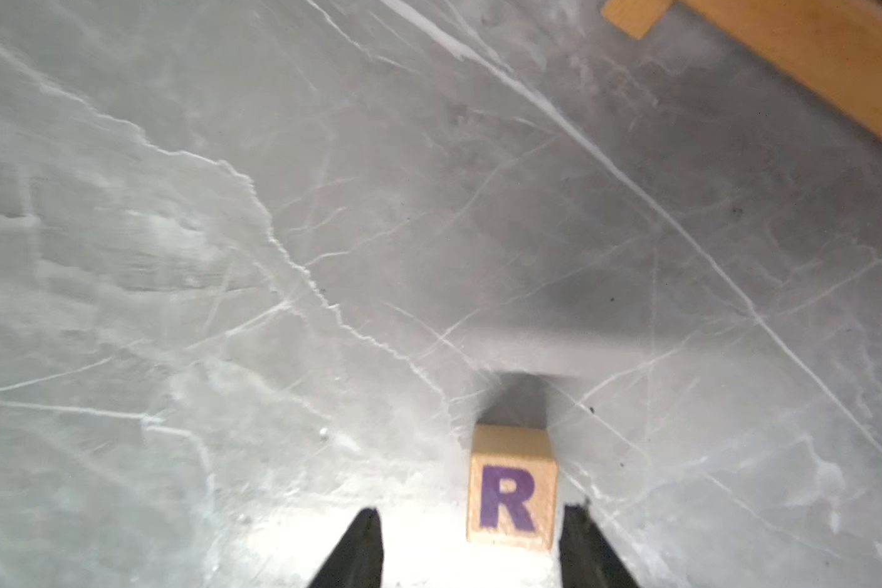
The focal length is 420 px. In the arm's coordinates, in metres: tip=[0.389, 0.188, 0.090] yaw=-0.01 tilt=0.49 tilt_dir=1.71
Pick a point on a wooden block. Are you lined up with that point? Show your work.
Wooden block: pixel (513, 467)
Spot straight below the gripper: (473, 456)
Offset right in the image ≈ 0.014 m
Offset up in the image ≈ -0.003 m
Image right, in the arm's axes = (cos(yaw), sin(yaw)) = (cos(-0.01), sin(-0.01)) = (1.000, -0.010)
Image up, in the arm's axes = (-sin(yaw), cos(yaw)) = (0.010, 1.000)
Move = offset right × image right + offset up × image up = 0.014 × (1.000, -0.010) + (-0.003) × (0.010, 1.000) = (0.014, -0.003) m
New position = tip + move = (0.389, 0.188) + (0.014, -0.003) = (0.403, 0.185) m
Distance to move = √(0.014² + (-0.003)²) = 0.014 m
Lined up (within 0.02 m)? 0.014 < 0.02, so yes
